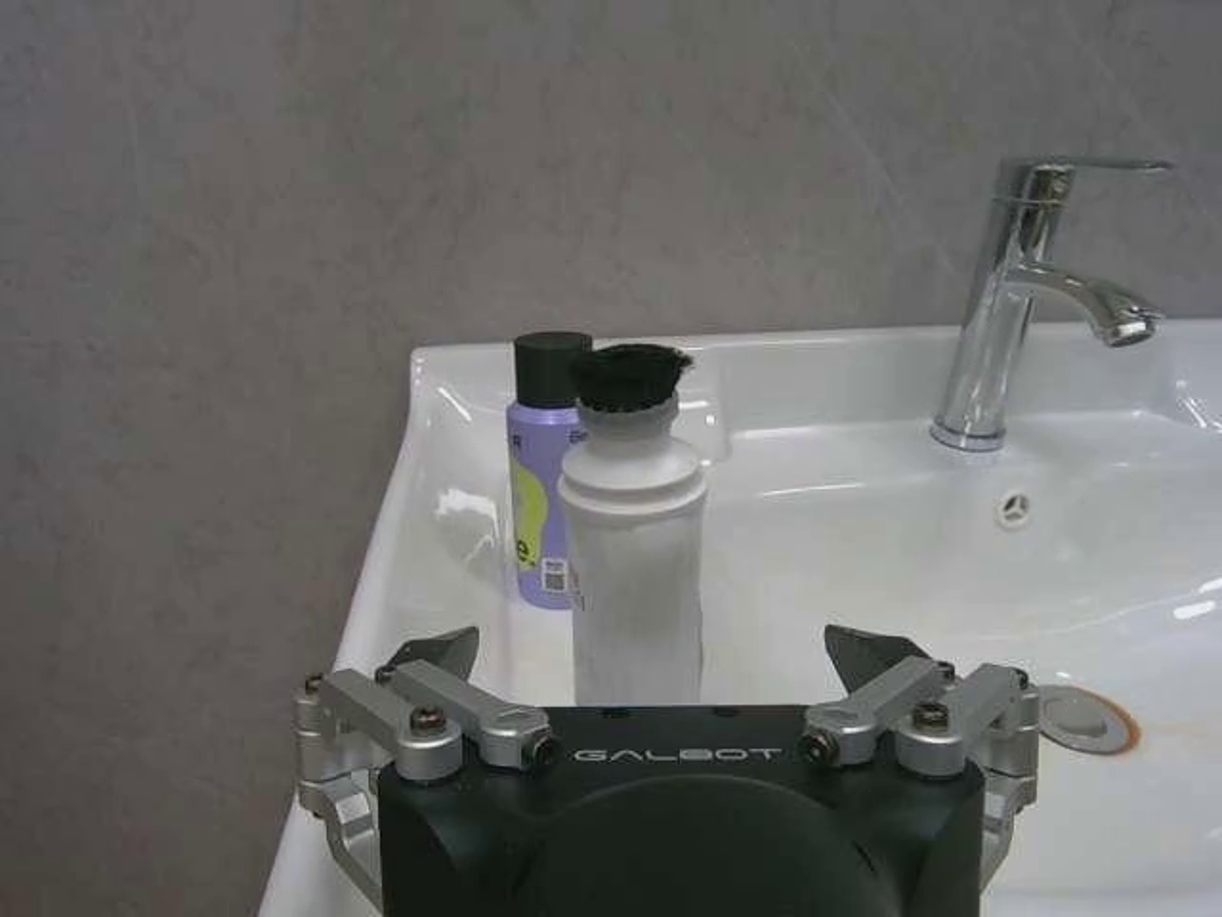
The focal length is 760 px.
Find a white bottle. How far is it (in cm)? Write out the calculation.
Location: (634, 526)
Edges: (569, 524), (701, 524)
Size in pixels = 701 − 569 = 132 px
Actual size ≈ 3.5 cm
Distance from the camera = focal length × actual size ÷ size in pixels = 760 × 3.5 ÷ 132 = 20.2 cm
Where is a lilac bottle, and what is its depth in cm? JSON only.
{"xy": [543, 474], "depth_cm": 32.0}
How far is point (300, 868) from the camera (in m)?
0.176
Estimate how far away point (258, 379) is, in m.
0.517
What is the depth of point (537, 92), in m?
0.474
